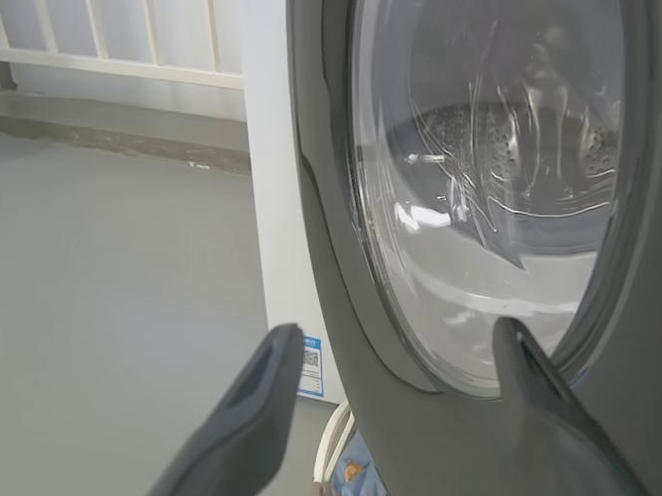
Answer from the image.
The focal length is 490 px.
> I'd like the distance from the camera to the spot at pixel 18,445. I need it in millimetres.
650 millimetres
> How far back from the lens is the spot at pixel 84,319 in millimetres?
869 millimetres
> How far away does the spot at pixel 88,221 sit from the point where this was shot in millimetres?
1161 millimetres
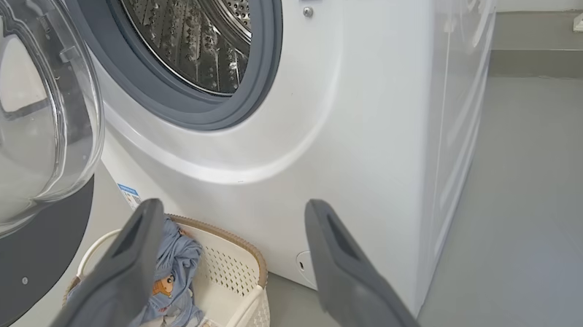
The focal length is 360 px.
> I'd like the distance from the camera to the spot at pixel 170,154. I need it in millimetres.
545 millimetres
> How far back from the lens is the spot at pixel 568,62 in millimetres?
886 millimetres
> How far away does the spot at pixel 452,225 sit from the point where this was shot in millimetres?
659 millimetres
